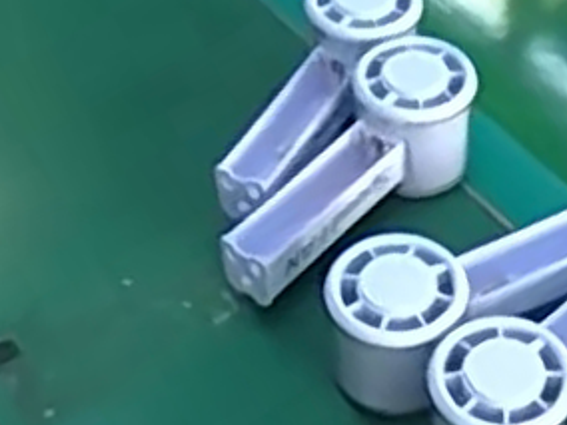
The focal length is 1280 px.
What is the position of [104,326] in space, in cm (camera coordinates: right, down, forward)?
(-8.0, 5.2, 59.8)

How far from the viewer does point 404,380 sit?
0.520 meters

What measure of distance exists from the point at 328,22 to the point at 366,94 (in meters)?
0.055

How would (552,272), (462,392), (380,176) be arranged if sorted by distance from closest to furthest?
(462,392)
(552,272)
(380,176)

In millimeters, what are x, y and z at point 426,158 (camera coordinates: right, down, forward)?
(69, -26, 621)

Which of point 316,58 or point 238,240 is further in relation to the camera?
point 316,58

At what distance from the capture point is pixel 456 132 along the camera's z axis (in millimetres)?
617

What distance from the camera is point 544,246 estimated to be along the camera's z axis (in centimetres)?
57.0

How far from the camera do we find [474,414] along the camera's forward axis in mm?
483

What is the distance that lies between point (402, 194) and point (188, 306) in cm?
11.7

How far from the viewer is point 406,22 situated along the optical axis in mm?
654

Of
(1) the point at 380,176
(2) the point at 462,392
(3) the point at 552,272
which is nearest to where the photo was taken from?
(2) the point at 462,392

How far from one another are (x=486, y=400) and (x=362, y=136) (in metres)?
0.177

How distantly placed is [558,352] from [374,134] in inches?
6.33

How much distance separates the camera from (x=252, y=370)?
0.597 metres

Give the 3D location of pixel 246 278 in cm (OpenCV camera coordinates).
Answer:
(-1.6, 2.9, 57.8)

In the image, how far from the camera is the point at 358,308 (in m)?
0.522

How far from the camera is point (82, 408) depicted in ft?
1.914

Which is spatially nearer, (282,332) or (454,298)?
(454,298)

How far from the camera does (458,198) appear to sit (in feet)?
2.122

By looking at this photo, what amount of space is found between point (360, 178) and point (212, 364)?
0.361ft

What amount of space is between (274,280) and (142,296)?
0.072 metres
